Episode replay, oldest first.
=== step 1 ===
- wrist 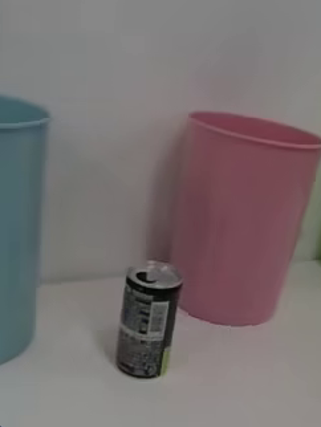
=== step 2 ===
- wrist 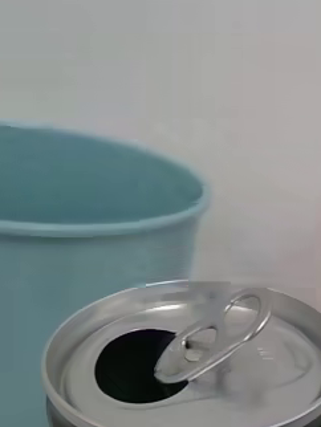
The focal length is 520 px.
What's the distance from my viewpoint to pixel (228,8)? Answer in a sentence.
The depth is 32.1 centimeters.
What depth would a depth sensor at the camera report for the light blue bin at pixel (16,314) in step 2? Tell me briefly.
Close to 17.7 centimeters.
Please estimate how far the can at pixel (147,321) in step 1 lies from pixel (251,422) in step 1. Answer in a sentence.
I get 12.9 centimeters.
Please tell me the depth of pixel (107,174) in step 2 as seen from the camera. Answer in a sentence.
It's roughly 31.3 centimeters from the lens.
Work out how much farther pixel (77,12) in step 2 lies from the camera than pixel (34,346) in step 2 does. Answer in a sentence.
I'd say 13.4 centimeters.
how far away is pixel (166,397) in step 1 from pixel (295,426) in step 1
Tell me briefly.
Just about 11.9 centimeters.
